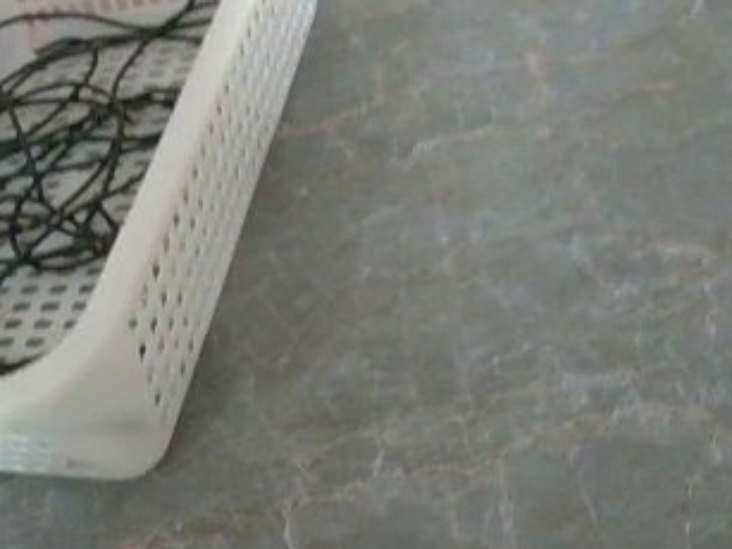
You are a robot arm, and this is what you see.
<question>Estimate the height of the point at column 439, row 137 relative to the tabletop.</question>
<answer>Its height is 0 mm.</answer>
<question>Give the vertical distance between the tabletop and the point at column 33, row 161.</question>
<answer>It's 20 mm up.</answer>
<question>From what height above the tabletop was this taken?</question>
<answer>It's 265 mm up.</answer>
